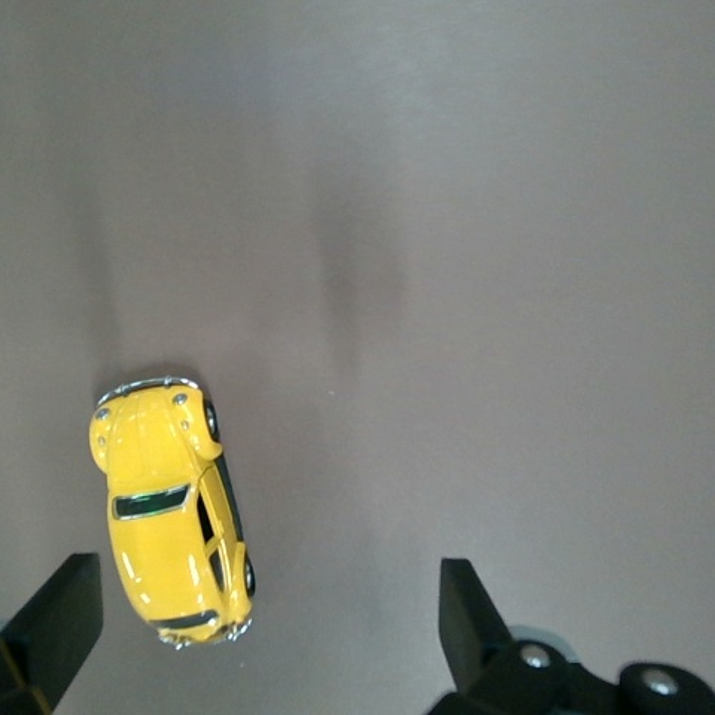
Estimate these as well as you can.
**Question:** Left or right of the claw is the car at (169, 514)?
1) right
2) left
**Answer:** 2)

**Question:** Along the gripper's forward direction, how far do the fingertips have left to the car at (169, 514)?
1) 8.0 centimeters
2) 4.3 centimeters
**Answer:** 2)

